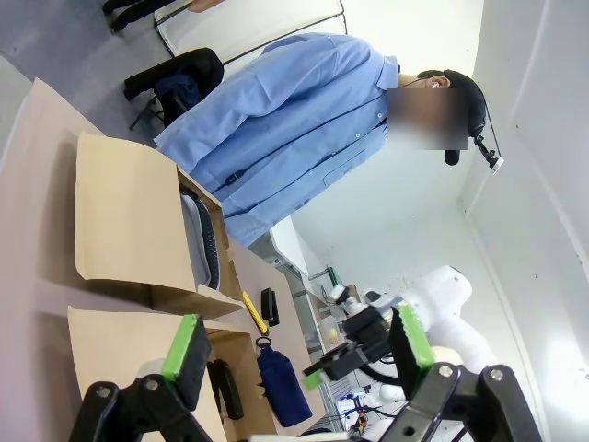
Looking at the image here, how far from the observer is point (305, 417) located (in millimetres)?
753

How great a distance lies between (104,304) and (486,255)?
4.227m

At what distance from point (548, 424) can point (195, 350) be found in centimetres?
431.2

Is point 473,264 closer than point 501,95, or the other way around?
point 501,95

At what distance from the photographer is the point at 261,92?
0.706m

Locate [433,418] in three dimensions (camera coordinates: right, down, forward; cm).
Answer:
(3.7, 5.2, 7.4)

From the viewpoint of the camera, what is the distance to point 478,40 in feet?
8.432

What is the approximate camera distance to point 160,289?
0.479 metres

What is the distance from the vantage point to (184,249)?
0.483 m

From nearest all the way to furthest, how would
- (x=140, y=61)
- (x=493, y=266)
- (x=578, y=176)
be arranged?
(x=578, y=176)
(x=140, y=61)
(x=493, y=266)

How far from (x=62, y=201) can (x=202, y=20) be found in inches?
109.99

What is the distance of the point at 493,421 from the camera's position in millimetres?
74

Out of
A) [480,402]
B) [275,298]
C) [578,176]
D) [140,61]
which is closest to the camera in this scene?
[480,402]

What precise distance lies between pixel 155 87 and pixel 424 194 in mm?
3213

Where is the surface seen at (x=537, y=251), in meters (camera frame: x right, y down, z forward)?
(2.354, 0.251, 2.634)

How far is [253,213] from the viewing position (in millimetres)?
924

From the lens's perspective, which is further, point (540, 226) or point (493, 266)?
point (493, 266)

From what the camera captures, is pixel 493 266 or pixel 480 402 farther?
pixel 493 266

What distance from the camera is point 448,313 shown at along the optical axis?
1.758 feet

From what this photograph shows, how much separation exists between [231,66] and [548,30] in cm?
274.1

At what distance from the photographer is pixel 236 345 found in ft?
1.915

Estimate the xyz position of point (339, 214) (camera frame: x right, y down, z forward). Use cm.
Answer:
(53.3, -14.1, 393.8)

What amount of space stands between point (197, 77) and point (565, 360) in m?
3.974
